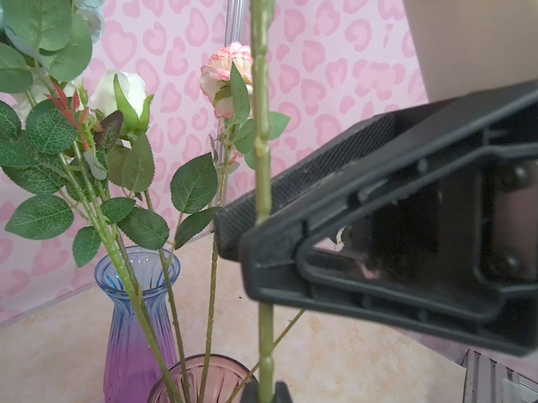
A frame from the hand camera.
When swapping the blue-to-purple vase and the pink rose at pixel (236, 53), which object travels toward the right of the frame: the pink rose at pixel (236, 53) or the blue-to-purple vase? The blue-to-purple vase.
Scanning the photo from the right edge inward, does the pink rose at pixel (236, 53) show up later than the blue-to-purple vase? No.
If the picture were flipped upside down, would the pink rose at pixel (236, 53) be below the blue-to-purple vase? Yes.
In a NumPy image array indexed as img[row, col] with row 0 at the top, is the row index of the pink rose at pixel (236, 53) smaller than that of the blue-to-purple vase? Yes.
